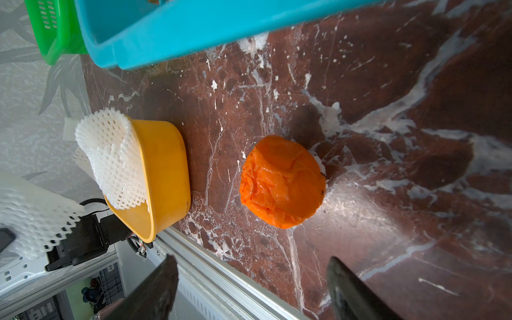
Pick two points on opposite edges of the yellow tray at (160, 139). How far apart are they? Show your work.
Actual span ≈ 16.2 cm
Opposite edges: (137, 235), (172, 124)
Span in the image = √((172 - 137)² + (235 - 124)²) = 116 px
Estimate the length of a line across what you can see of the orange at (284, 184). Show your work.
Actual span ≈ 5.6 cm
Opposite edges: (247, 156), (316, 209)
Span in the image = √((316 - 247)² + (209 - 156)²) = 87 px
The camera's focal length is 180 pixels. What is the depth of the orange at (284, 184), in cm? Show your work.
Distance from the camera = focal length × actual span / span in the image = 180 × 5.6 / 87 = 11.6 cm
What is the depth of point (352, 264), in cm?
14.3
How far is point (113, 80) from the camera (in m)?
0.40
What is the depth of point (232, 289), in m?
0.25
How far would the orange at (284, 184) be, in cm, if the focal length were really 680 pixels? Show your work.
Distance from the camera = focal length × actual span / span in the image = 680 × 5.6 / 87 = 43.8 cm
